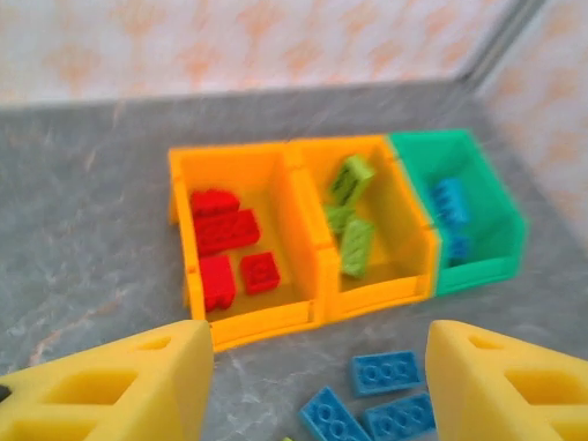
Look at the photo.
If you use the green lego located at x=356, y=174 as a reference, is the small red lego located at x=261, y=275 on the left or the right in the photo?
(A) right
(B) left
B
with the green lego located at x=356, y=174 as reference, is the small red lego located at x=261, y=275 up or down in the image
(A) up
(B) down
B
